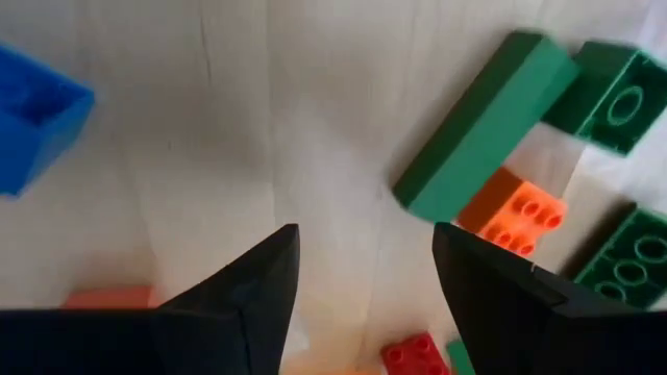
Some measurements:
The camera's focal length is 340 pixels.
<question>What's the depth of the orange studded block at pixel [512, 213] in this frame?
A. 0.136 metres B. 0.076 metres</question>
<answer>A</answer>
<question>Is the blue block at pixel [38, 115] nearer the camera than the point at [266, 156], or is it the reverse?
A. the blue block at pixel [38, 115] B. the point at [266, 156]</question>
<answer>A</answer>
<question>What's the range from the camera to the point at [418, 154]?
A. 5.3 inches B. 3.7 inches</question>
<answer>A</answer>
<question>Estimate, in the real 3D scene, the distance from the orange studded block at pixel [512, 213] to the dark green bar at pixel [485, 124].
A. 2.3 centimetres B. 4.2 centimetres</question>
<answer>B</answer>
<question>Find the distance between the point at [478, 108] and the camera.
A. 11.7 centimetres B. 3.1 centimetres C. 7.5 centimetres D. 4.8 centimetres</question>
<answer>A</answer>
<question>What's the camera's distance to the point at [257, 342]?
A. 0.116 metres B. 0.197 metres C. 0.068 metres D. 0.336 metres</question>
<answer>C</answer>
